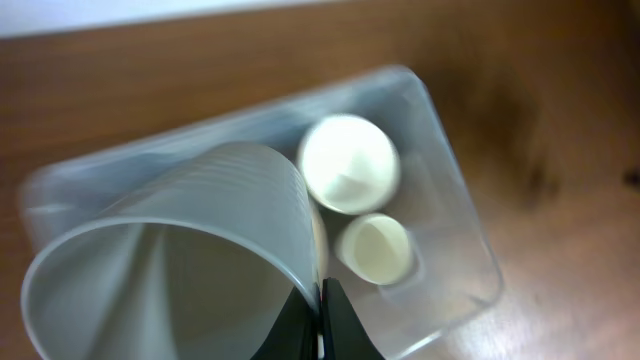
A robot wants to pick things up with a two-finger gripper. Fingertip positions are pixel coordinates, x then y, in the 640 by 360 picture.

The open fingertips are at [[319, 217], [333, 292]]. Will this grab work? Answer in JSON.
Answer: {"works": false, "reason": "slips"}

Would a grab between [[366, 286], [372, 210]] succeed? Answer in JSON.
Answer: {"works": true}

